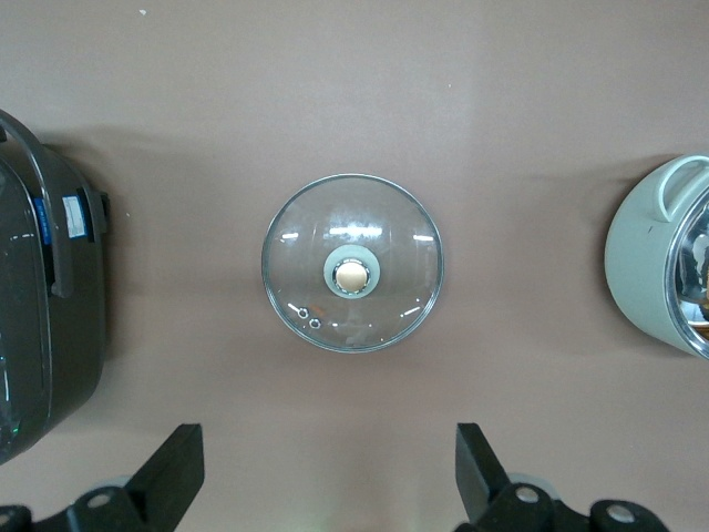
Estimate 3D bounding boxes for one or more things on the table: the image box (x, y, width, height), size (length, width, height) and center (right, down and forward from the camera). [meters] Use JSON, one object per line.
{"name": "glass pot lid", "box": [261, 174, 182, 178], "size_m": [0.231, 0.231, 0.061], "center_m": [-0.002, 0.007, 0.539]}

